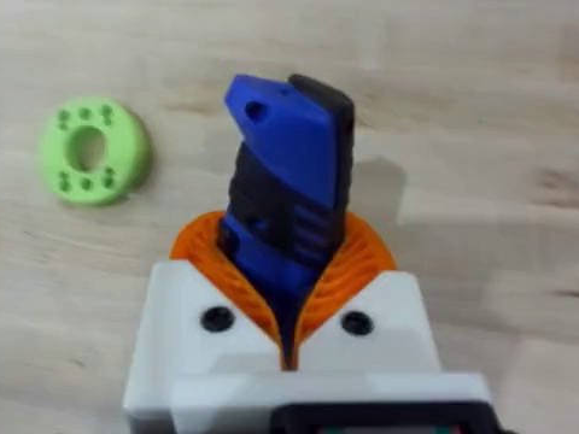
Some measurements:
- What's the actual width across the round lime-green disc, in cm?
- around 8.8 cm
